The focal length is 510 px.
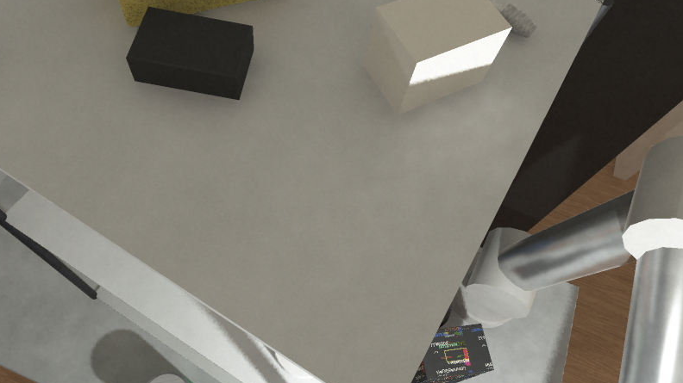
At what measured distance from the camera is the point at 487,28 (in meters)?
0.25

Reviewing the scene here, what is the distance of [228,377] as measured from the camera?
78.9cm

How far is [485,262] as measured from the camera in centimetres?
78.6

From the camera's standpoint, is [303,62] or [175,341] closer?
[303,62]

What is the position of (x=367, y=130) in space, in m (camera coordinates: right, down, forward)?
(0.014, -0.032, 0.267)

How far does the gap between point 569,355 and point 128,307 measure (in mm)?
1451

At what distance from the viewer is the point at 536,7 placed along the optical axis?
32.3 centimetres

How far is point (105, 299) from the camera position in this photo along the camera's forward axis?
2.690 feet

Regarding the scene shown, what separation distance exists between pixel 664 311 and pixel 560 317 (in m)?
0.41

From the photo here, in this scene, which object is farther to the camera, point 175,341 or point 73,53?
point 175,341

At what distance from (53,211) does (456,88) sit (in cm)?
47.3

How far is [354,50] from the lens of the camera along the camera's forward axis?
0.29m

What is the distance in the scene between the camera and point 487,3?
0.26m

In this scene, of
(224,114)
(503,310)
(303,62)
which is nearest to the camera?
(224,114)

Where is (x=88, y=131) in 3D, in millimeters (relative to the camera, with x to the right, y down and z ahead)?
(-125, -30, 248)

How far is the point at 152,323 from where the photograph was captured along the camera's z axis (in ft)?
2.66

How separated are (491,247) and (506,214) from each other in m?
0.60
